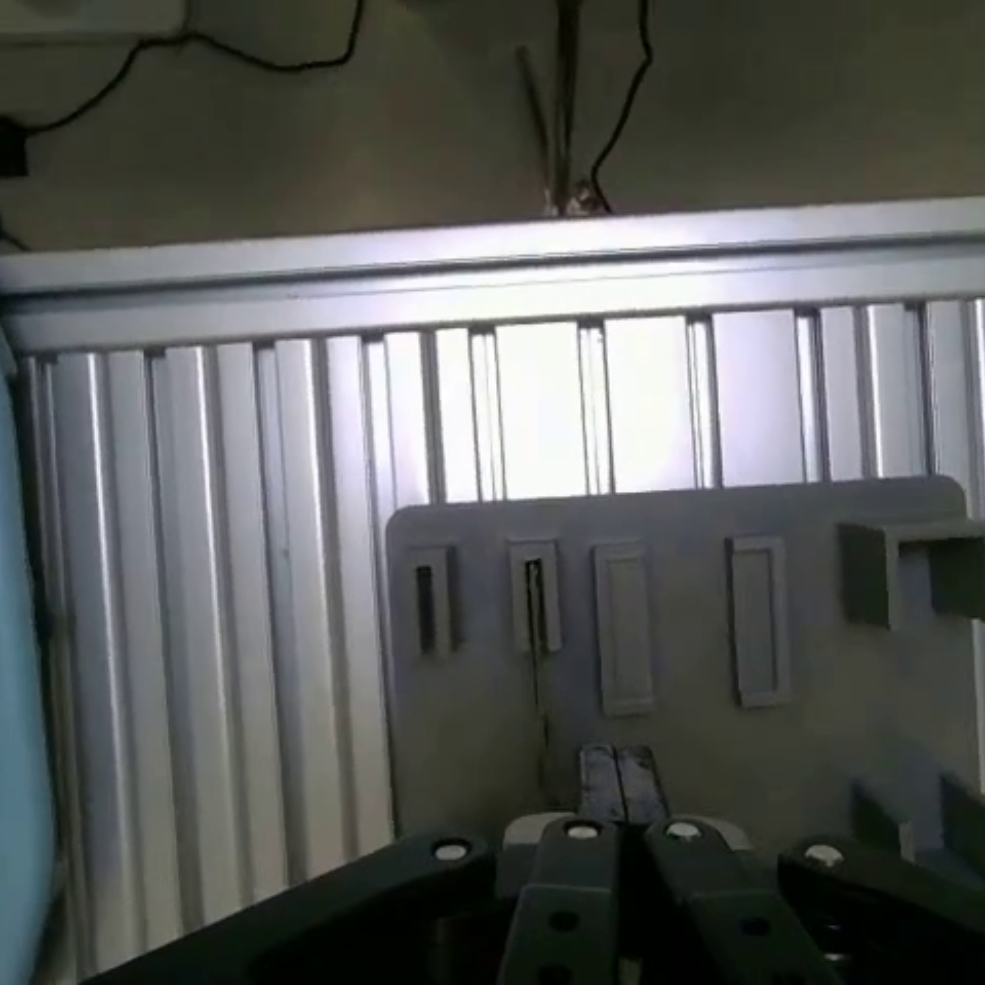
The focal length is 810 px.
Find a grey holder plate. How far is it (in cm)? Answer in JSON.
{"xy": [694, 626], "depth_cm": 28.5}
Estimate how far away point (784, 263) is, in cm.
29.7
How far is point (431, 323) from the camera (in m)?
0.29
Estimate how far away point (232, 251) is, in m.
0.29
